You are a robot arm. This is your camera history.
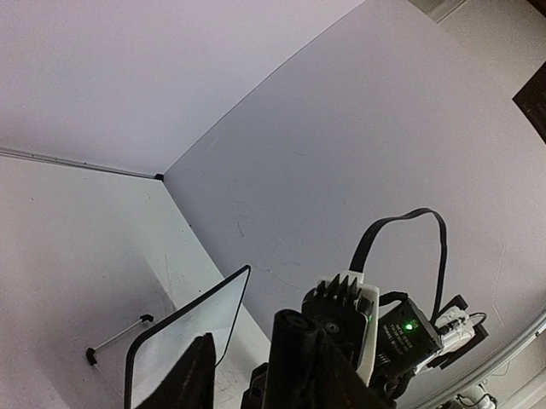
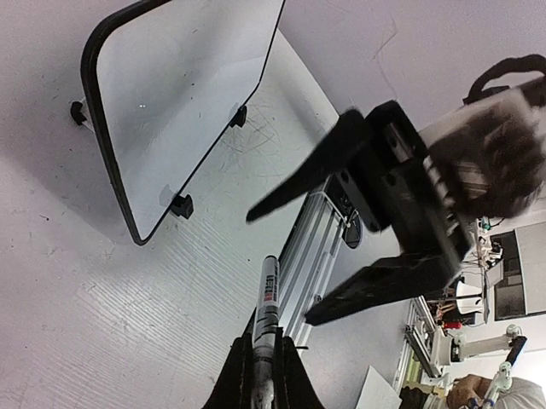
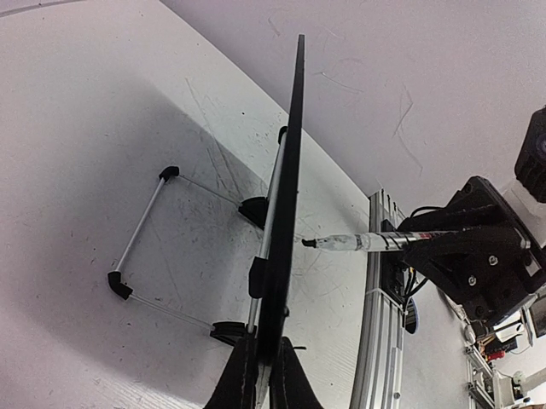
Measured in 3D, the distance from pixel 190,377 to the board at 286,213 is 206 mm.
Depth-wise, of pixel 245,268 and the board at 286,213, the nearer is the board at 286,213.
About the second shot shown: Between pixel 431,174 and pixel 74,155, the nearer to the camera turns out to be pixel 431,174.
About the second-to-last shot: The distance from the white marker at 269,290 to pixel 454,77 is 638 mm.
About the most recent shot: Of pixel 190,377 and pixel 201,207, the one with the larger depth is pixel 201,207.
